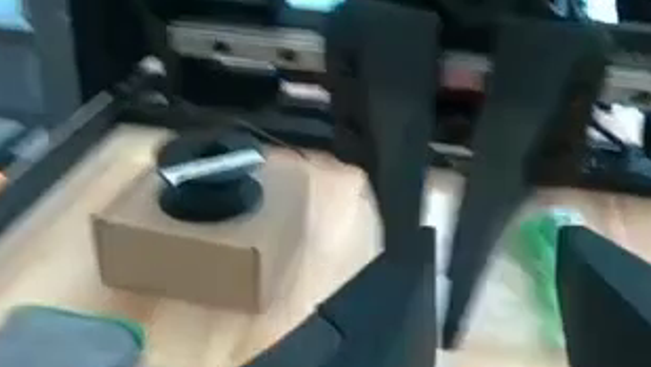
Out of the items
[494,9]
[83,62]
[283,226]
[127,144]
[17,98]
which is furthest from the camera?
[17,98]

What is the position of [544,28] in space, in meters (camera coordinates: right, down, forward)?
(0.053, -0.038, 0.159)

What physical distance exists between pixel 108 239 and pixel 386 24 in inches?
12.94

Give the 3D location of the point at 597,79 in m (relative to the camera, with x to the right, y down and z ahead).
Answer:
(0.068, -0.026, 0.162)

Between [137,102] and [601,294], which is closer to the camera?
[601,294]

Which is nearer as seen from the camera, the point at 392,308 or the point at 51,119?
the point at 392,308

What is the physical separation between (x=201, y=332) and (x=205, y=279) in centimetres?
3.2

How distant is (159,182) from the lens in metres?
0.483

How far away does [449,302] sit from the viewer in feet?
0.471

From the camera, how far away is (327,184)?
59.4cm

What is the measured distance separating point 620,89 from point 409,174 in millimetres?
70

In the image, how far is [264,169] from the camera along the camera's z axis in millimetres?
511

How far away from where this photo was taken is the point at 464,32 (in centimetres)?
18.3

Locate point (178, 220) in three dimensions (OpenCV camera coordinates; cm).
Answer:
(-8.9, 2.2, 45.0)

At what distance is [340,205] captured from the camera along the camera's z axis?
22.23 inches

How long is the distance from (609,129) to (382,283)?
608 mm

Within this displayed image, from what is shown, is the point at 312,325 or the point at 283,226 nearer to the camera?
the point at 312,325

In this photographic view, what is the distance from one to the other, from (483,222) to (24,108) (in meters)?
1.800

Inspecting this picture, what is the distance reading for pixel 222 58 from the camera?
206mm

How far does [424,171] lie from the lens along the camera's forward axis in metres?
0.156

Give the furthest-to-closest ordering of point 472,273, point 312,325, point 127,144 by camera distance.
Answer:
point 127,144 > point 472,273 > point 312,325

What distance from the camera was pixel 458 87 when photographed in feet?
0.633

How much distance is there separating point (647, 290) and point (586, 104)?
10.3 centimetres
